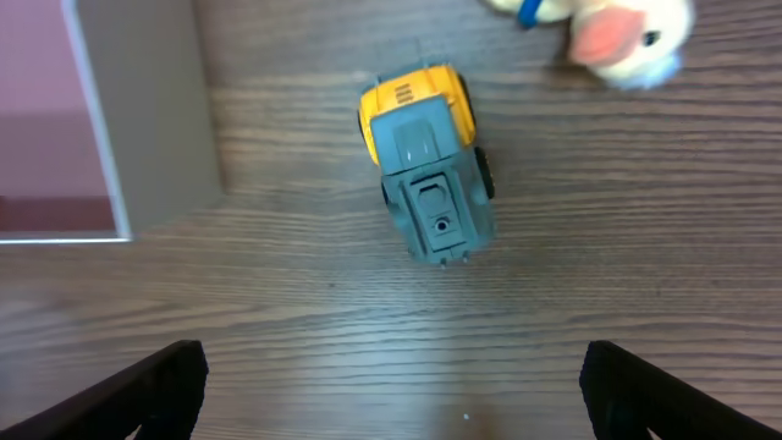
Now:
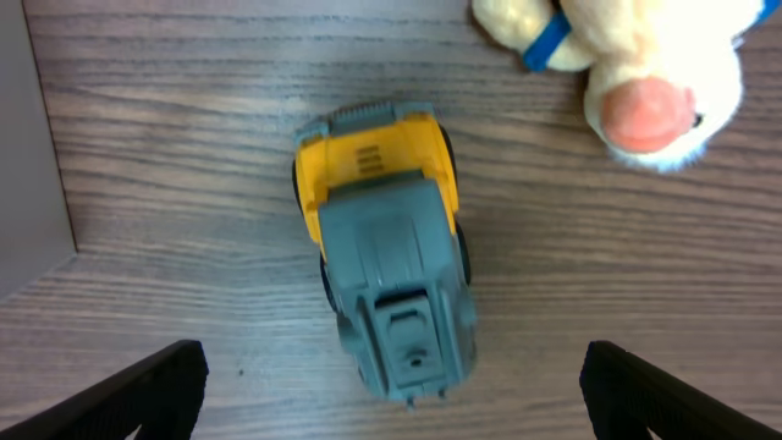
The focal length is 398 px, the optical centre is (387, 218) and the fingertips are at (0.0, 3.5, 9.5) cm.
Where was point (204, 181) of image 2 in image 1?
[302, 136]
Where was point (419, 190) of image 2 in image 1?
[432, 102]
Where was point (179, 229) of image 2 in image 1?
[286, 173]
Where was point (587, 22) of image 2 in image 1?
out of view
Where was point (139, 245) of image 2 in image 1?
[262, 187]
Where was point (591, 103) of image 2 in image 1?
[572, 40]
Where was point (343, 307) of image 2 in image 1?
[392, 194]
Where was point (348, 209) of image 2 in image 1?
[388, 119]
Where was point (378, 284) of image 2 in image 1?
[410, 168]
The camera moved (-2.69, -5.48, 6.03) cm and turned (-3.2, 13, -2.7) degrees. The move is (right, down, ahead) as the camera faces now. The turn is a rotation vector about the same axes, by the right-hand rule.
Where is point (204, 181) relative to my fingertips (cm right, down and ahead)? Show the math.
Same point in image 1: (302, 136)
Lens distortion: small
Corrected for the turn = (302, 136) rotated by (3.2, -13, 2.7) degrees = (204, 98)
Shift in y = 98 − 181 = -83 px
Pixels from centre = 98 − 218 = -120 px
Depth = (focal length × move down − pixels from centre × move ahead) / shift = (398 × (-5.48) − (-120) × 6.03) / (-83) = (-2181.04 − (-723.6)) / (-83) = -1457.44 / (-83) = 17.6 cm
Right of the camera = (x − centre x) × depth / focal length = (204 − 387) × 17.6 / 398 = -8.1 cm
Down from the camera = (y − centre y) × depth / focal length = (181 − 218) × 17.6 / 398 = -1.6 cm
From the fingertips = (right, down, depth) − fingertips = (-8.1, -1.6, 17.6) − (0.0, 3.5, 9.5) = (-8.1, -5.1, 8.1) cm
Is that point where the fingertips would close? no
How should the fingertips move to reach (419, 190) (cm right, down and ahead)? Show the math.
Same point in image 1: (432, 102)
Lens distortion: small
Corrected for the turn = (432, 102) rotated by (3.2, -13, 2.7) degrees = (347, 78)
Shift in y = 78 − 190 = -112 px
Pixels from centre = 78 − 218 = -140 px
Depth = (focal length × move down − pixels from centre × move ahead) / shift = (398 × (-5.48) − (-140) × 6.03) / (-112) = (-2181.04 − (-844.2)) / (-112) = -1336.84 / (-112) = 11.9 cm
Right of the camera = (x − centre x) × depth / focal length = (419 − 387) × 11.9 / 398 = 1.0 cm
Down from the camera = (y − centre y) × depth / focal length = (190 − 218) × 11.9 / 398 = -0.8 cm
From the fingertips = (right, down, depth) − fingertips = (1.0, -0.8, 11.9) − (0.0, 3.5, 9.5) = (1.0, -4.3, 2.4) cm
Is that point where the fingertips would close? no
